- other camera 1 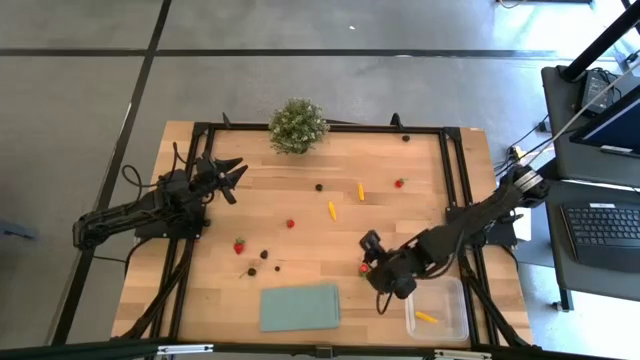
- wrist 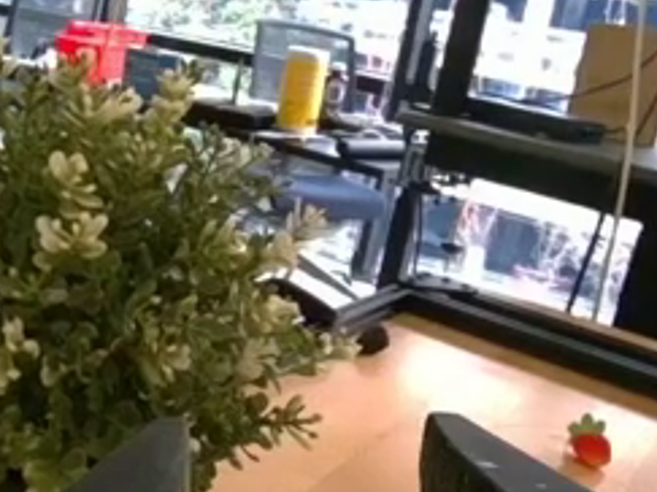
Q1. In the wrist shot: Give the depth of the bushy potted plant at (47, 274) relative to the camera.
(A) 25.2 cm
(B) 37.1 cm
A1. A

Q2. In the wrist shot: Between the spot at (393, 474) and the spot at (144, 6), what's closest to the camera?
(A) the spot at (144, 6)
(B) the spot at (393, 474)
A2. B

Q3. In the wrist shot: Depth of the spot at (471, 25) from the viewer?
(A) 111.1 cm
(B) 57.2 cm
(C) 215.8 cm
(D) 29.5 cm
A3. A

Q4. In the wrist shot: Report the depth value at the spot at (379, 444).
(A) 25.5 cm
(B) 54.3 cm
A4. B

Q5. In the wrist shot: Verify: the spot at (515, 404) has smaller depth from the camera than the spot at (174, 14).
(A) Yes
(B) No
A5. A

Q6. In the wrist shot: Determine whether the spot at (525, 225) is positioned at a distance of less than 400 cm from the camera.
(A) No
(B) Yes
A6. B

